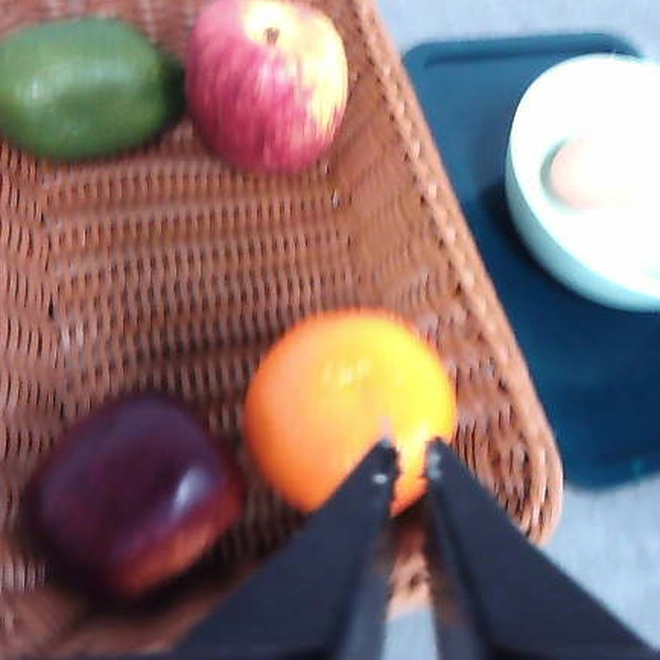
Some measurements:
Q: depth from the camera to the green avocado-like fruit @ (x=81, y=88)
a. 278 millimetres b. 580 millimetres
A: a.
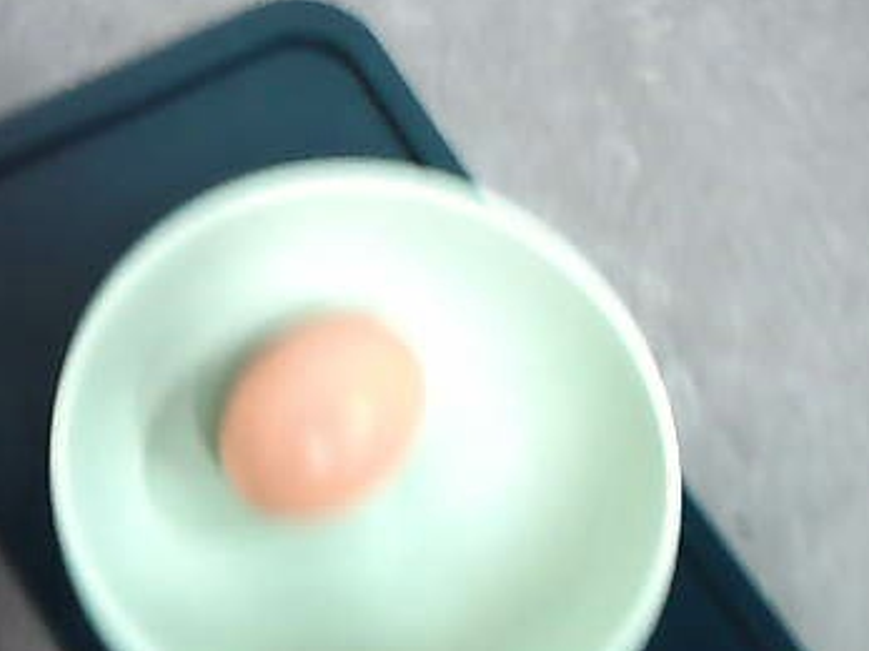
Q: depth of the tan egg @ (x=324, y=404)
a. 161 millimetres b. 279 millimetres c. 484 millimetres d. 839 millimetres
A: b.
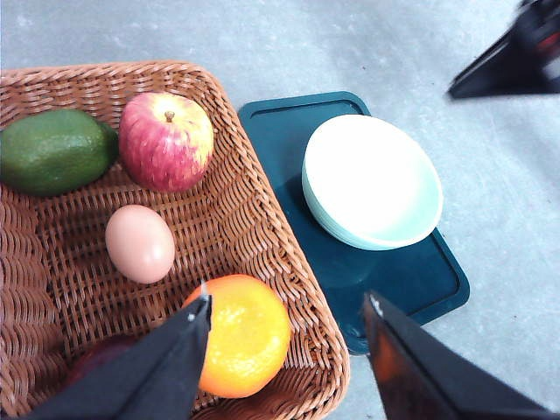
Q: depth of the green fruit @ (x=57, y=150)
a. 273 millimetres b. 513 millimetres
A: a.
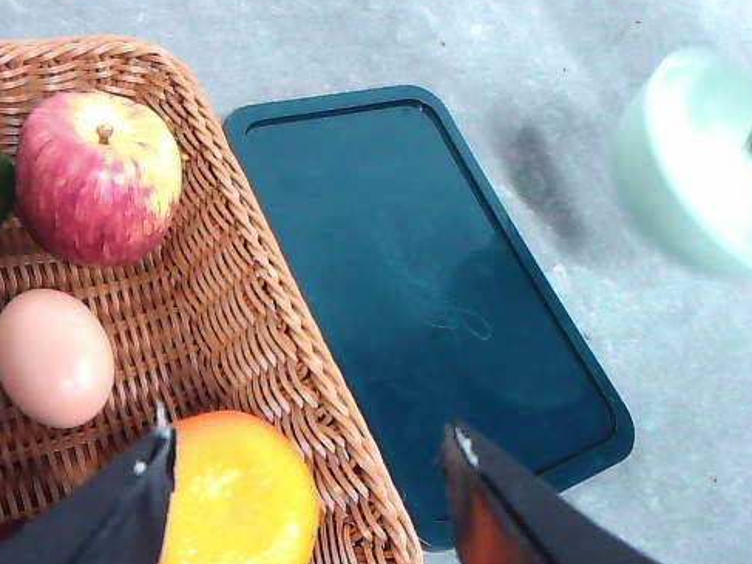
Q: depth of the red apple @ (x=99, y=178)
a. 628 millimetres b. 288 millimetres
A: b.
